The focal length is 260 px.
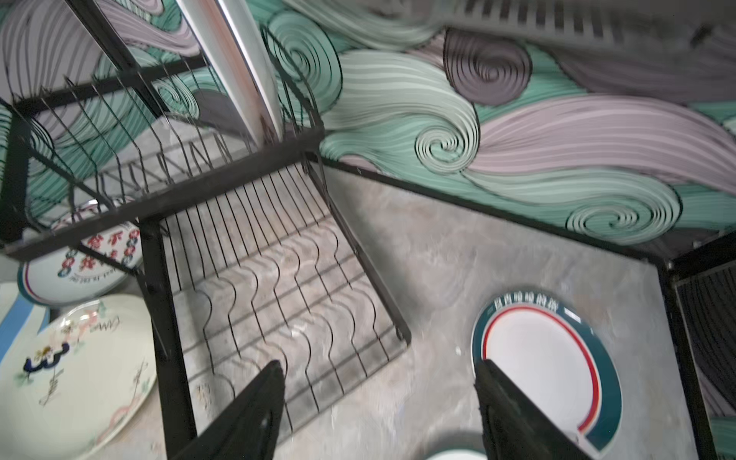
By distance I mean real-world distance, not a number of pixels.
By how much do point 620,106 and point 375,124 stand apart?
36.5 cm

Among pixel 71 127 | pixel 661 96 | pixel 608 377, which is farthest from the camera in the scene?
pixel 71 127

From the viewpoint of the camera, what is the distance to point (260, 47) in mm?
218

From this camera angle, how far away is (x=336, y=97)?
484 mm

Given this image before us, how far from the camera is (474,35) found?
1.118 feet

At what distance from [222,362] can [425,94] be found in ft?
1.611

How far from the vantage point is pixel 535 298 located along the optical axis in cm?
40.8

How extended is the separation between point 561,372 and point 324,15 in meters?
0.596

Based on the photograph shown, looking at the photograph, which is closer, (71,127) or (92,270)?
(92,270)

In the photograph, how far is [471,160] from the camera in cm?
48.6

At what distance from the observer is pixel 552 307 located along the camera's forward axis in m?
0.403

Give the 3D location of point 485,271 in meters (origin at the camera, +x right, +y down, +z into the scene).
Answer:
(0.185, 0.073, 0.450)

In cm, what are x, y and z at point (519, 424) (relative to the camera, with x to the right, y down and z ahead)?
(3.4, 4.5, 6.3)

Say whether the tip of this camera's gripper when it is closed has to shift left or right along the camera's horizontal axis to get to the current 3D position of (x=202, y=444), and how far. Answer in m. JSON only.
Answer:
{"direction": "left", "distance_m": 0.038}

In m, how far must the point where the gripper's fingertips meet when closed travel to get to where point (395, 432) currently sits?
0.312

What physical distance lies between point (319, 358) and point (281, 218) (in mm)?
245

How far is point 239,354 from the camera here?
1.217 feet

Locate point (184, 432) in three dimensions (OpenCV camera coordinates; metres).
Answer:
(-0.218, 0.216, 0.289)

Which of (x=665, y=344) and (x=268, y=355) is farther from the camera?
(x=665, y=344)

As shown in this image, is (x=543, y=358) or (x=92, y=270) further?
(x=92, y=270)

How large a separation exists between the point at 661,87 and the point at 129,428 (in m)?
0.774

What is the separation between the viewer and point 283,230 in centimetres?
47.3

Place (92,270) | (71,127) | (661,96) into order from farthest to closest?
(71,127) → (92,270) → (661,96)

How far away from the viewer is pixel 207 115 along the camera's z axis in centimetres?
64.3

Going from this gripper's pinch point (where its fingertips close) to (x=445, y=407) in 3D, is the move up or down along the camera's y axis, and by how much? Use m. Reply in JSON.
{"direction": "down", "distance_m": 0.178}

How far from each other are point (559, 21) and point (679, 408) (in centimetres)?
49.7

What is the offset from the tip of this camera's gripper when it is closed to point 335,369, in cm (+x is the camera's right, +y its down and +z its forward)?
(-6.0, 13.9, 27.1)
